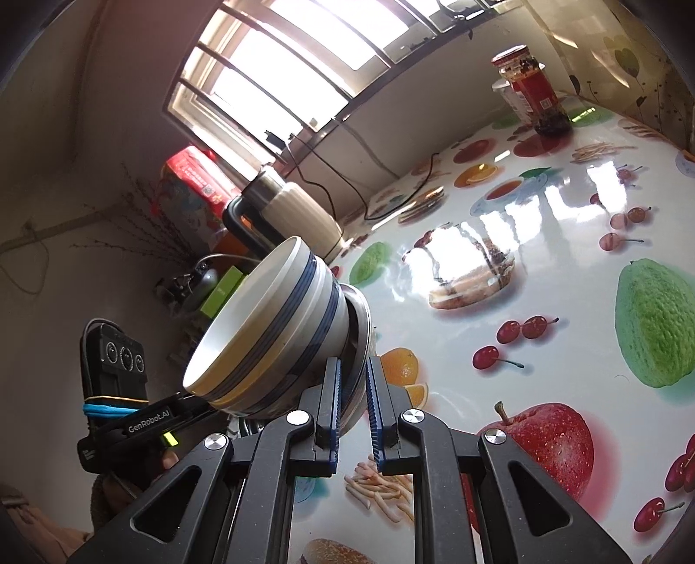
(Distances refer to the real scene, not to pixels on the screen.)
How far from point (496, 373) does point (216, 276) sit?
2.289 ft

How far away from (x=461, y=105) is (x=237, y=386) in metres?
0.63

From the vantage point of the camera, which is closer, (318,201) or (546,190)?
(546,190)

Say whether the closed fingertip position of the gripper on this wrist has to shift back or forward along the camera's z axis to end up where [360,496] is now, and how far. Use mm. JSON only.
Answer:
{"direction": "forward", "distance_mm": 30}

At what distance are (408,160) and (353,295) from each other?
55.8cm

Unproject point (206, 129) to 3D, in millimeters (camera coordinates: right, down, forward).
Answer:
(-490, -578, 708)

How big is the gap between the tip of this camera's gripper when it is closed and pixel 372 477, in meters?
0.11

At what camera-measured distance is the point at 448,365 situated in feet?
0.62

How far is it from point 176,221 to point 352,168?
0.70 m

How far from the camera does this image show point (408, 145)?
1.808 ft

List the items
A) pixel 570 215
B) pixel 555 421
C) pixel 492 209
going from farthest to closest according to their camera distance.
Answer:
1. pixel 492 209
2. pixel 570 215
3. pixel 555 421

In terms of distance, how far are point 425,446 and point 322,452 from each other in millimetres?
30

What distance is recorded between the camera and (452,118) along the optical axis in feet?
1.52

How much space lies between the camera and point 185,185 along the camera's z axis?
62.6 cm

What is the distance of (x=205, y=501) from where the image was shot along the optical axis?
0.04 m

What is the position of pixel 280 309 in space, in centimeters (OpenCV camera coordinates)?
(-2.7, 0.6, 10.7)

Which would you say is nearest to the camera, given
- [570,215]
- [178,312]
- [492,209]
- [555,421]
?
[555,421]

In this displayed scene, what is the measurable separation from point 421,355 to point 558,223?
6.89 inches

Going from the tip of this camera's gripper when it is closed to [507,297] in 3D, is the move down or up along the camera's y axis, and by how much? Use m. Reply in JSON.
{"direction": "up", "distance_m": 0.034}

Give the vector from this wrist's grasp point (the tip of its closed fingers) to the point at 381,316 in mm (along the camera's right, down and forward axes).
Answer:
(38, -12, 168)

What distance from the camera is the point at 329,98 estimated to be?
533 mm

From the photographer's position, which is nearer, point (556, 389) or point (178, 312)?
point (556, 389)

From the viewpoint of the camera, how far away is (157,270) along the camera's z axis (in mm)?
1023

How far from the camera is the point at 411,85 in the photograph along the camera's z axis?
441mm

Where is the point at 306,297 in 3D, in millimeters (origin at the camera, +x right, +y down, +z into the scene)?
(-18, 2, 115)

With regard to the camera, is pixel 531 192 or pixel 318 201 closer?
pixel 531 192

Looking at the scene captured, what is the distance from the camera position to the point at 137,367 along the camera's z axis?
0.19m
